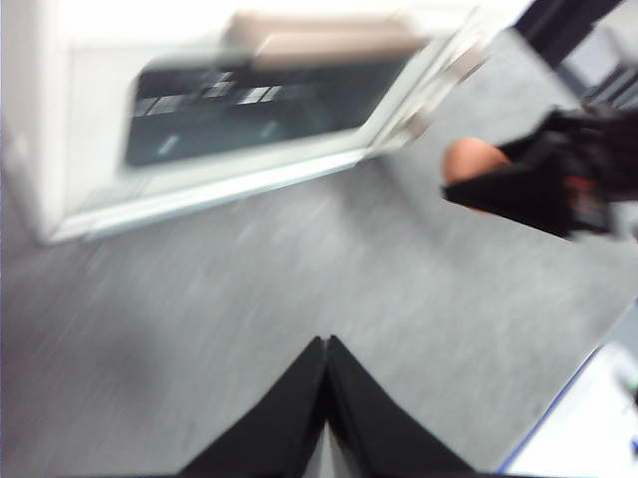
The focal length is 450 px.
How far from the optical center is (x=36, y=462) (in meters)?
0.250

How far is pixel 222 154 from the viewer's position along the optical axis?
0.333m

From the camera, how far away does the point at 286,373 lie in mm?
98

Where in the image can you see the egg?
[474,162]

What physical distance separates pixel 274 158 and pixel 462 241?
251mm

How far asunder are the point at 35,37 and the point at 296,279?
25.3 centimetres

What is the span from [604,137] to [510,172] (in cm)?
6.6

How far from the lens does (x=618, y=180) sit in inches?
12.38

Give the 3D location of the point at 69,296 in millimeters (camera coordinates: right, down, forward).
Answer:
(-172, 38, 304)

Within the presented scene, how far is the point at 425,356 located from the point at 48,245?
0.313 metres

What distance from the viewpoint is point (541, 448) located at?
40.8 cm

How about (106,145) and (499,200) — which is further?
(499,200)

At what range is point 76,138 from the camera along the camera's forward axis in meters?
0.237

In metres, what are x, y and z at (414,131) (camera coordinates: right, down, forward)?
(0.088, -0.109, 0.457)

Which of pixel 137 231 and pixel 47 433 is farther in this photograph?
pixel 137 231

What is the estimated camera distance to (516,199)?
33.8 cm

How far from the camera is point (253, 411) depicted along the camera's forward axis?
84 millimetres
